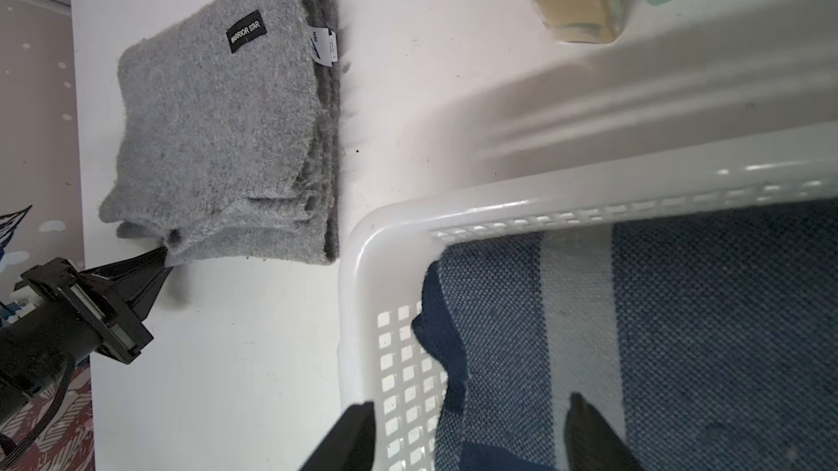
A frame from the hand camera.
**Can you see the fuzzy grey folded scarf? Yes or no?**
Yes

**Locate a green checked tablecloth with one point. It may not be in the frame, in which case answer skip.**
skip

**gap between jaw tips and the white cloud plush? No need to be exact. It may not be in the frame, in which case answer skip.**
skip

